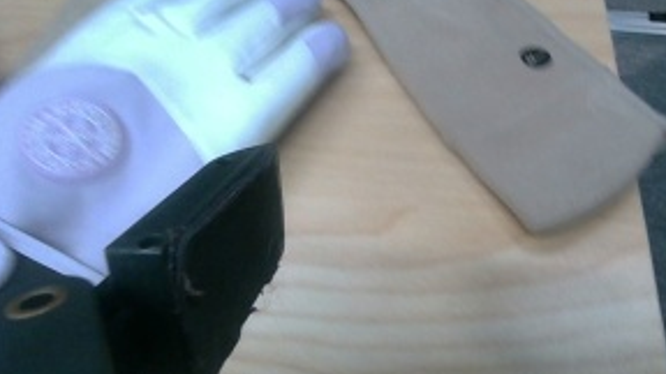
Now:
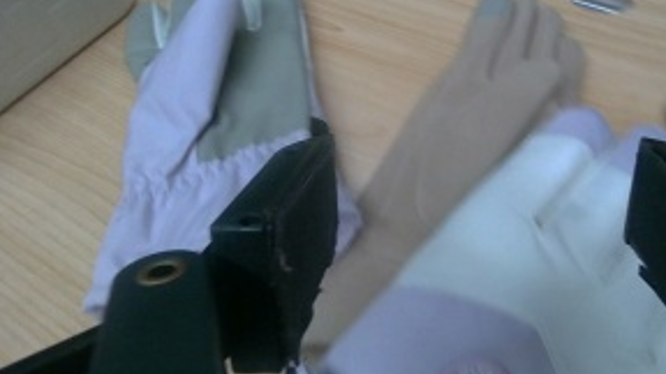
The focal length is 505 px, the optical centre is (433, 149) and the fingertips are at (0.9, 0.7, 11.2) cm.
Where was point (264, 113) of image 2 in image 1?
out of view
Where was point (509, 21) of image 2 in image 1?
out of view
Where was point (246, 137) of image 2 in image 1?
out of view
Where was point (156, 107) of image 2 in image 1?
out of view
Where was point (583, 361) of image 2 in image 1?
[183, 88]
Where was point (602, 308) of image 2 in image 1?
[199, 53]
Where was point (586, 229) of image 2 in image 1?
[186, 10]
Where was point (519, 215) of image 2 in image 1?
[122, 10]
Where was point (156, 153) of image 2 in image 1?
out of view
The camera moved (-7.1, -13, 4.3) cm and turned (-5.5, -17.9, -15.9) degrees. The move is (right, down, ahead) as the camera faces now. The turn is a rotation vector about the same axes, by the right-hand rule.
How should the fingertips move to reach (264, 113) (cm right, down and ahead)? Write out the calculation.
Same point in image 1: out of view, so can't triangulate
Depth by eye: about 25.8 cm
Right of the camera = (x - centre x) * depth / focal length = (264 - 433) * 25.8 / 505 = -8.6 cm
Down from the camera = (y - centre y) * depth / focal length = (113 - 149) * 25.8 / 505 = -1.8 cm
Offset = (right, down, depth) - fingertips = (-8.6, -1.8, 25.8) - (0.9, 0.7, 11.2) = (-9.5, -2.5, 14.6) cm
Between the fingers? no
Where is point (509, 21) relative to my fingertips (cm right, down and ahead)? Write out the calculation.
Same point in image 1: out of view, so can't triangulate
Depth by eye: about 29.1 cm
Right of the camera = (x - centre x) * depth / focal length = (509 - 433) * 29.1 / 505 = 4.4 cm
Down from the camera = (y - centre y) * depth / focal length = (21 - 149) * 29.1 / 505 = -7.4 cm
Offset = (right, down, depth) - fingertips = (4.4, -7.4, 29.1) - (0.9, 0.7, 11.2) = (3.5, -8.1, 17.9) cm
Between the fingers? no
